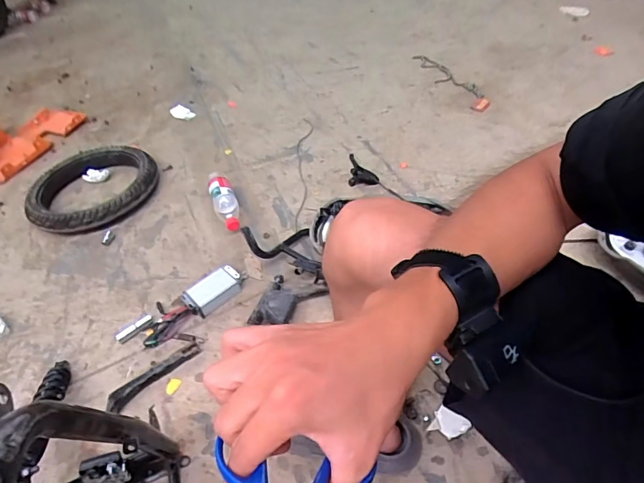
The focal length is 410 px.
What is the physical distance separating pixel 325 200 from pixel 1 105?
1.358 meters

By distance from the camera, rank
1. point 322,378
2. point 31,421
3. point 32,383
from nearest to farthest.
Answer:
point 322,378
point 31,421
point 32,383

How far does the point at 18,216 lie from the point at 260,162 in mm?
683

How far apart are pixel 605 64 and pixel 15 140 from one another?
6.776 ft

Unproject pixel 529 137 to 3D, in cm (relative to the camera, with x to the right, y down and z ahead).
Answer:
(62.5, -31.4, 124.6)

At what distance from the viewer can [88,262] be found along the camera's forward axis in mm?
1032

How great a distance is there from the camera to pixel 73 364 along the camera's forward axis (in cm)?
85.5

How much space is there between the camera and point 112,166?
1.228 m

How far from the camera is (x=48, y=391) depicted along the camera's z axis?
0.748 m

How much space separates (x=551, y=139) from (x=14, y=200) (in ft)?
5.195

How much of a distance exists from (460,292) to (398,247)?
0.325 ft

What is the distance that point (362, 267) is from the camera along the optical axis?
0.383 meters

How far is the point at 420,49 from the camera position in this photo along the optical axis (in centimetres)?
163.5

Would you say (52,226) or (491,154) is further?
(491,154)

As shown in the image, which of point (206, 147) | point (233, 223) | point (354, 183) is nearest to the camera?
point (233, 223)

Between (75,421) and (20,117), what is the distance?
1.578 metres

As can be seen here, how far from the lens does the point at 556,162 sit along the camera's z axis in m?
0.340

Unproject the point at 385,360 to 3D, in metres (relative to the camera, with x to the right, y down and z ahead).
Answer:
(0.037, 0.070, 0.243)

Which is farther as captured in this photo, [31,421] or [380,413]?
[31,421]

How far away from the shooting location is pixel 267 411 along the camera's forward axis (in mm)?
225

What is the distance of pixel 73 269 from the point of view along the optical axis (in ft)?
3.337

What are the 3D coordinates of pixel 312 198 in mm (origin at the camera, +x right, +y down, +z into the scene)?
(-26, -119, 1144)

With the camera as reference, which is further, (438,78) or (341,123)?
(438,78)
